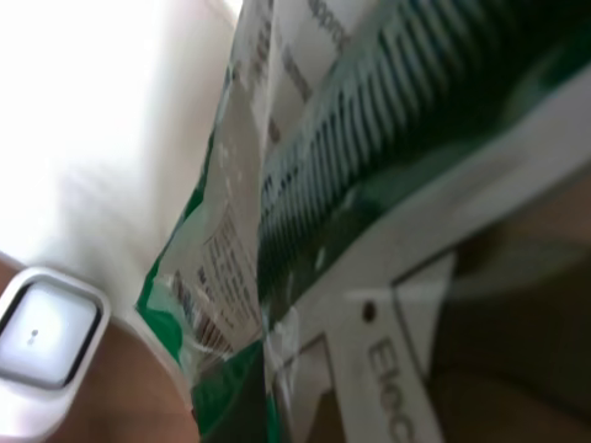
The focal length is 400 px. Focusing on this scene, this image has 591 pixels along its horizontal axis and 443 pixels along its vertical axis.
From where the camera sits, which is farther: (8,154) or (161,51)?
(8,154)

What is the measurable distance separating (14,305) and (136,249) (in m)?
0.107

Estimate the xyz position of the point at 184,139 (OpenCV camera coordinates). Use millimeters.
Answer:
(-84, -62, 301)

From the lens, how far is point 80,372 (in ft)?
1.136

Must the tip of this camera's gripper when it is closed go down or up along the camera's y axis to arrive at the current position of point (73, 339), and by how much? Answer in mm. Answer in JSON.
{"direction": "down", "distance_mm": 69}

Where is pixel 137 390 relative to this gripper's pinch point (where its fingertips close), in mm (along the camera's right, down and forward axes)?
(-179, 157, 356)

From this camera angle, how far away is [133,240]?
38.0cm

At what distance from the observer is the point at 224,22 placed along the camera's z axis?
244 millimetres

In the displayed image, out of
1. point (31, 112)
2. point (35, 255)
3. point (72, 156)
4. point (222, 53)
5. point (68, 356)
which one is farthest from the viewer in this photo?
point (35, 255)

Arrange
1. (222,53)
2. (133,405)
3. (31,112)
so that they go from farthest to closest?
(133,405) → (31,112) → (222,53)

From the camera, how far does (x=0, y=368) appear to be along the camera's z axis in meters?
0.311

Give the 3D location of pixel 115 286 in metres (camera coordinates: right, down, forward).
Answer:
(-0.194, 0.070, 0.430)

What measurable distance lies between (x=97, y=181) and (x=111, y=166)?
2.4cm

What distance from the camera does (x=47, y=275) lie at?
0.350 meters

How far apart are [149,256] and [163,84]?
18.3 cm

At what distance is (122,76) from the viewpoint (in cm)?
27.4

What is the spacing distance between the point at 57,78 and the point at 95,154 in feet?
0.203

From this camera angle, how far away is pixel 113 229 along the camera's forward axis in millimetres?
373

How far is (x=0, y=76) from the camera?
11.11 inches

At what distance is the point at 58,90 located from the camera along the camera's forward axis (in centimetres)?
28.5

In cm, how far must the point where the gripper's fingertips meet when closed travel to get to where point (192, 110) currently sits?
23.3

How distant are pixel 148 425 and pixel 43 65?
0.373 meters

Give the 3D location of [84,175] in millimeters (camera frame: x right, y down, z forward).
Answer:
(-177, -39, 334)

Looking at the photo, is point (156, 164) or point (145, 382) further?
point (145, 382)

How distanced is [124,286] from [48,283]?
0.290 ft

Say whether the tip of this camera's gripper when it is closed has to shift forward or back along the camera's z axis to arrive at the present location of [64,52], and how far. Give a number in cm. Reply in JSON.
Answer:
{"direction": "forward", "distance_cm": 17.1}

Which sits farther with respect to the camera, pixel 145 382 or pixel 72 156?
pixel 145 382
